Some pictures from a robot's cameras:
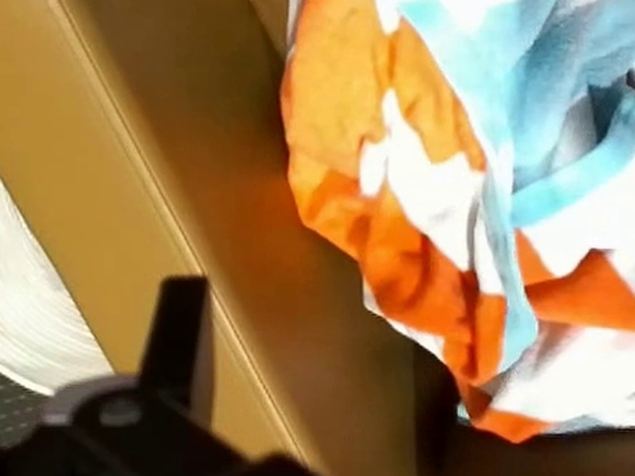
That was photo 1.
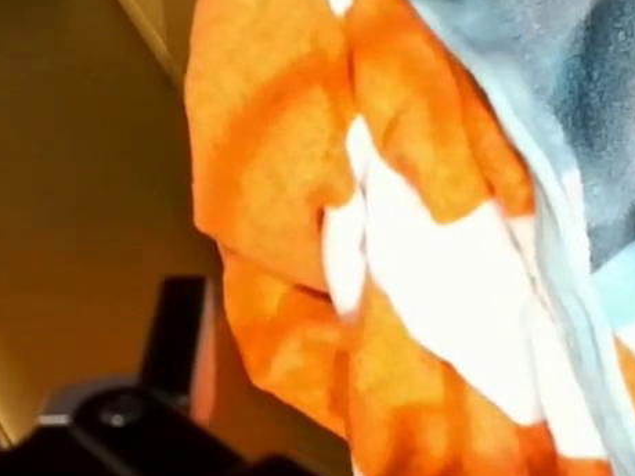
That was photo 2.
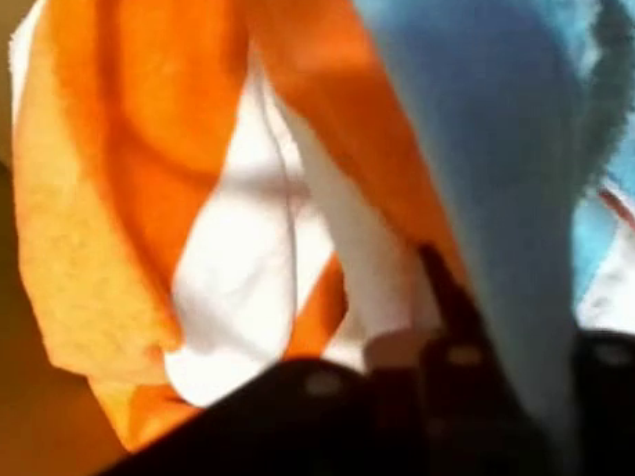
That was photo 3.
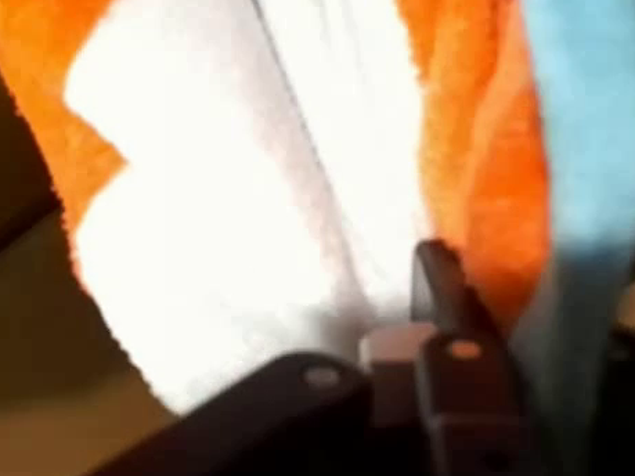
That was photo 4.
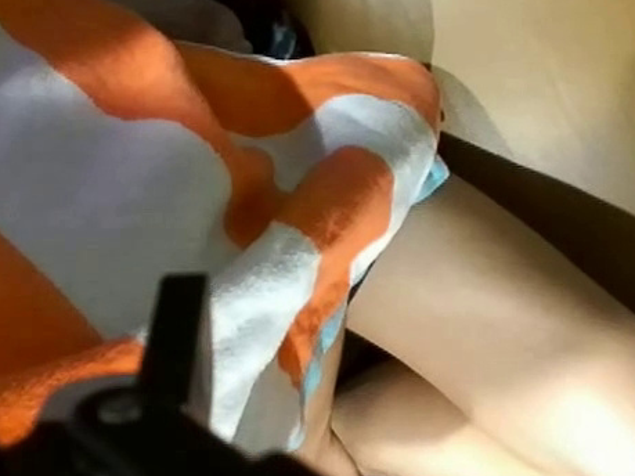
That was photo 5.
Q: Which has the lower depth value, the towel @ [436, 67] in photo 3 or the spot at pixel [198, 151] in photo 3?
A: The towel @ [436, 67] in photo 3.
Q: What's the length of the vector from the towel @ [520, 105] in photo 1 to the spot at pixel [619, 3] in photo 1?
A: ~8.5 cm.
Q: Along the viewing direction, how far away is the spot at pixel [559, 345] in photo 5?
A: ~69.4 cm.
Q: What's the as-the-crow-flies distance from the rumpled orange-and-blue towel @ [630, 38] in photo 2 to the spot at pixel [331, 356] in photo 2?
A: ~17.8 cm.
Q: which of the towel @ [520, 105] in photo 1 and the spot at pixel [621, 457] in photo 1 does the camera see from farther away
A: The spot at pixel [621, 457] in photo 1.
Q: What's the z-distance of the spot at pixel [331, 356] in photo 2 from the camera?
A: ~43.8 cm.
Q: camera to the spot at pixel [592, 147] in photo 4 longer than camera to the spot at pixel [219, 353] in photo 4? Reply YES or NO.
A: NO.
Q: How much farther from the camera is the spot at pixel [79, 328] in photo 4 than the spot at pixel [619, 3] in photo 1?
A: 12.1 cm.
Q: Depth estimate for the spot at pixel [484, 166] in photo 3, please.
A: ~14.3 cm.
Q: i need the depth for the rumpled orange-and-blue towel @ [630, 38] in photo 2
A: ~36.0 cm.
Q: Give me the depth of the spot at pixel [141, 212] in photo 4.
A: ~16.3 cm.
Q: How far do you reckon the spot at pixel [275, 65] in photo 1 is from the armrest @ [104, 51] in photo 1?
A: ~25.7 cm.
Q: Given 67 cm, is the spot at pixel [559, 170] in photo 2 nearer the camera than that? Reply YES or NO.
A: YES.
